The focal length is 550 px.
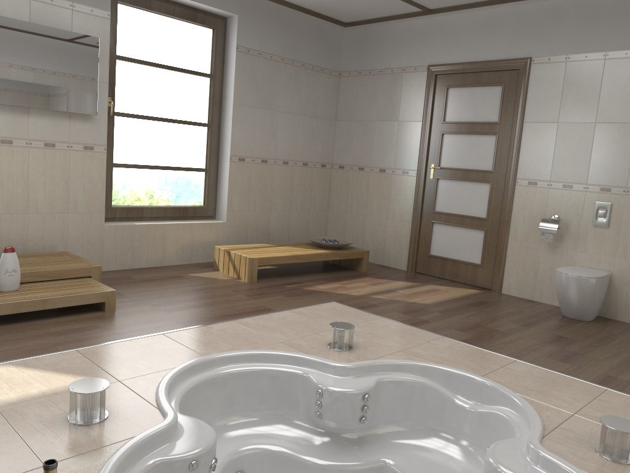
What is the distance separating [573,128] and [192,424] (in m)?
3.93

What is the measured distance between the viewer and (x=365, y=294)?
4.63 metres

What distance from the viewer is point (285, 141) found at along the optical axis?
5.95m

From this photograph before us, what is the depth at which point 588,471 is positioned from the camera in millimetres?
2057

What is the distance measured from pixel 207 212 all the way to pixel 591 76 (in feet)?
12.1

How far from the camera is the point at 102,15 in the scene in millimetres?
4360

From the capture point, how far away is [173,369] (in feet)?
8.71

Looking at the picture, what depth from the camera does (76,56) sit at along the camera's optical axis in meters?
4.19

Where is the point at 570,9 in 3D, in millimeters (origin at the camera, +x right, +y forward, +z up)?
(2139, 4577, 1902)

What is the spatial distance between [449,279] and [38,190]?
12.5 ft

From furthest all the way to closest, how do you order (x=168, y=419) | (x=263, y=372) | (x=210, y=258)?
(x=210, y=258)
(x=263, y=372)
(x=168, y=419)

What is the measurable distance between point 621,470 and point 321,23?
17.2 feet

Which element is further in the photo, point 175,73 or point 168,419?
point 175,73

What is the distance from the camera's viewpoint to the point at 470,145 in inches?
208

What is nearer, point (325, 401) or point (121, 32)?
point (325, 401)

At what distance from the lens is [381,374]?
9.77ft

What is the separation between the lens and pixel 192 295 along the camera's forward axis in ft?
13.6

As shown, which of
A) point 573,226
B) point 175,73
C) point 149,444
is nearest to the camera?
point 149,444

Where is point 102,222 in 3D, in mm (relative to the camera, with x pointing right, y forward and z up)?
(-1799, 4618, 117)

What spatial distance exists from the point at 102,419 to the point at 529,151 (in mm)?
4135

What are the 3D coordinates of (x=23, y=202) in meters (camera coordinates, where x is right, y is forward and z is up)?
(-2.22, 4.15, 0.26)

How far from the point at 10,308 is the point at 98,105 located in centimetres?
198

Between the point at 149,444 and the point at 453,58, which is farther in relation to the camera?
the point at 453,58
